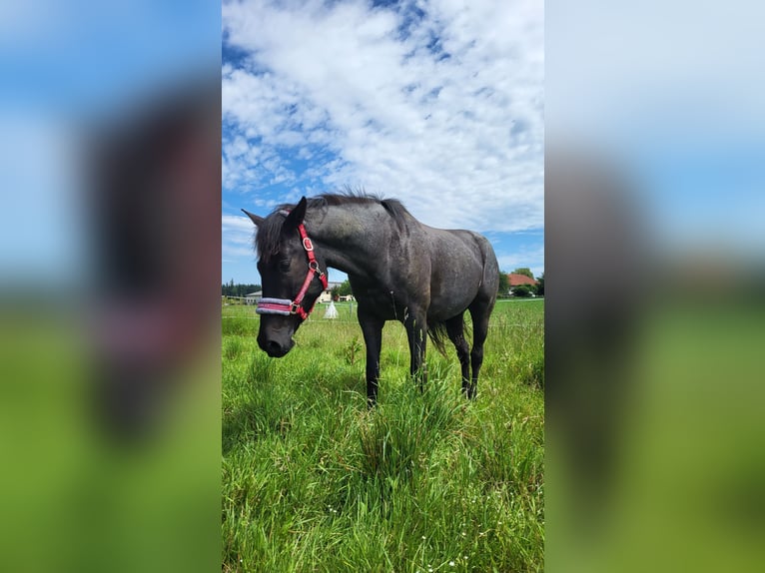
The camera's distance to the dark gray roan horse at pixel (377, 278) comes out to 2.97 meters.
